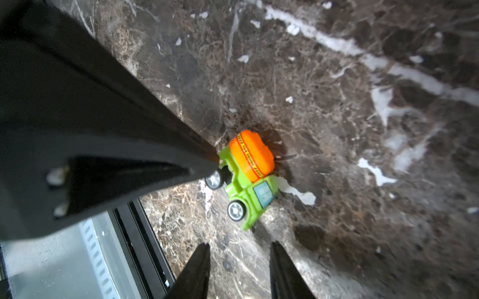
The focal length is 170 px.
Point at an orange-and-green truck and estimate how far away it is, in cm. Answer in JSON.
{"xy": [247, 159], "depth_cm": 9.7}
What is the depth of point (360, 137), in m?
0.09
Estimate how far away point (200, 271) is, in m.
0.07
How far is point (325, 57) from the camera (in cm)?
10.1
